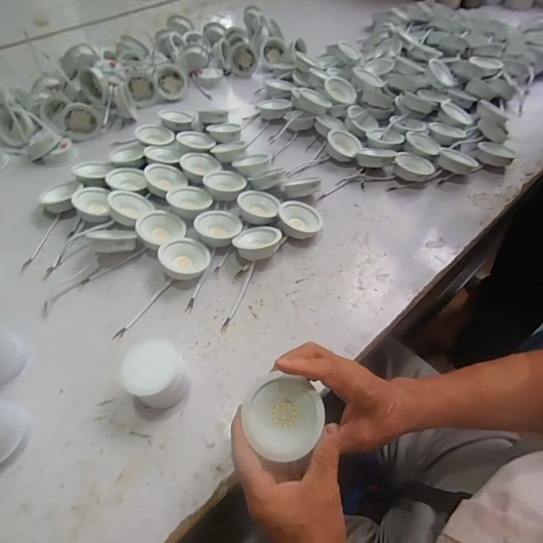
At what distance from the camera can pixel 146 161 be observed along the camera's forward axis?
64.5 centimetres

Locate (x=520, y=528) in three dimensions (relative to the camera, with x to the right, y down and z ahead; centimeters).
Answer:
(17.2, 17.8, 24.9)

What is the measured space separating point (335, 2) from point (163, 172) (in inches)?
50.87

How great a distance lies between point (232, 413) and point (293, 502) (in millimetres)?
148

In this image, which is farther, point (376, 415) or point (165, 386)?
point (165, 386)

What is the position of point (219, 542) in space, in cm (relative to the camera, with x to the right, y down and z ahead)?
(-6.7, 34.9, 46.2)

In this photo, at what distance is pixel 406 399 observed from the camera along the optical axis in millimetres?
343

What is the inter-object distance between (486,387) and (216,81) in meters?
0.835

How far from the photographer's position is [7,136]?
711 millimetres

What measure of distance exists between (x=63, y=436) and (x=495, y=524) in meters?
0.417

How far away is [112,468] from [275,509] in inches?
8.01

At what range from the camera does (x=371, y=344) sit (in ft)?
1.522

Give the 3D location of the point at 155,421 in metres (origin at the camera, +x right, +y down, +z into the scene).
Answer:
(-0.132, 0.171, 0.410)

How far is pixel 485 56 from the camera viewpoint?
2.766ft

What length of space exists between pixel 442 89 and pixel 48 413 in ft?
3.026

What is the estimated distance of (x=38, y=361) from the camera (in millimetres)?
444

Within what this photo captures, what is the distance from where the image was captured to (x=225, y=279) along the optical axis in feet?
1.722

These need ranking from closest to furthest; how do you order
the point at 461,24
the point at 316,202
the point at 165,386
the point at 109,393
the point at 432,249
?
the point at 165,386
the point at 109,393
the point at 432,249
the point at 316,202
the point at 461,24

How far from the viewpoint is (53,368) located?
1.446 feet

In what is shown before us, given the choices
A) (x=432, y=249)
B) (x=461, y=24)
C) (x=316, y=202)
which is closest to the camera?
(x=432, y=249)

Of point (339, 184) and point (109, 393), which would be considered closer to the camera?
point (109, 393)

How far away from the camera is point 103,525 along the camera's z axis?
352mm

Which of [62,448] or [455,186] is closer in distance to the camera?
[62,448]
